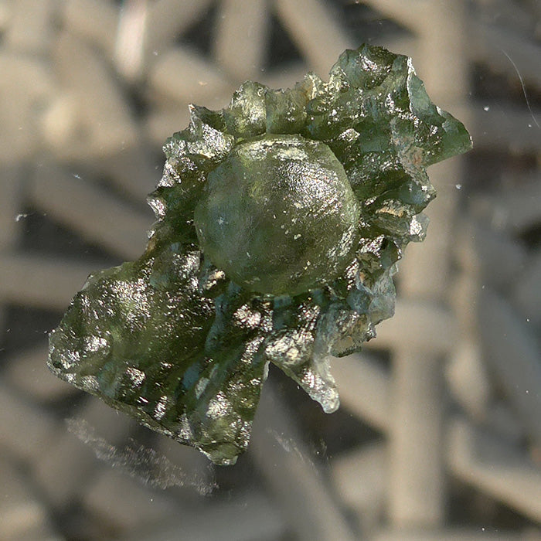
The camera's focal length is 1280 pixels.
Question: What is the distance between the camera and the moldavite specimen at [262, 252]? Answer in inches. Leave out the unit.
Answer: 2.8

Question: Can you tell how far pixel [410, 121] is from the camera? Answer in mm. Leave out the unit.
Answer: 74

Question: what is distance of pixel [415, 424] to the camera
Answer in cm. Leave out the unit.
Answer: 8.5

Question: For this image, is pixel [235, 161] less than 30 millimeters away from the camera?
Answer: No.

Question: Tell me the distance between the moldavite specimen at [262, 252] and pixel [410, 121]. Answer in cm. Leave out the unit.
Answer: 1.2

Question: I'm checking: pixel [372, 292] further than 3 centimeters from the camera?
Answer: Yes.

